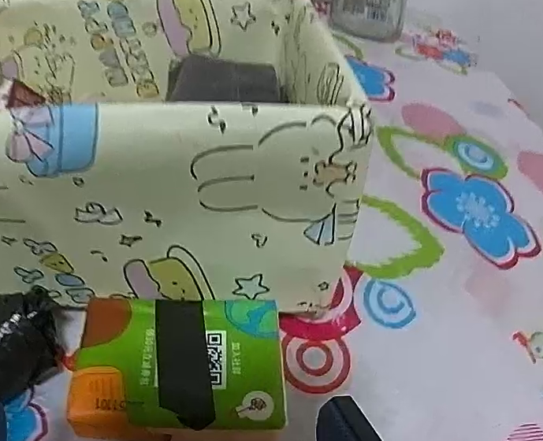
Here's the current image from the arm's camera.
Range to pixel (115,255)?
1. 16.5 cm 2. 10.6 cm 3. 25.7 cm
1.
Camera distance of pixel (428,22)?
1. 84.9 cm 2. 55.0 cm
2.
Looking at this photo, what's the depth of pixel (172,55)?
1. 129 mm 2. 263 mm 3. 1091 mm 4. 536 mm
2.
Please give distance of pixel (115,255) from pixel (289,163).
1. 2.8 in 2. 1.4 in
1.
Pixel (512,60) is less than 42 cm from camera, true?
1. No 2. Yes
1.
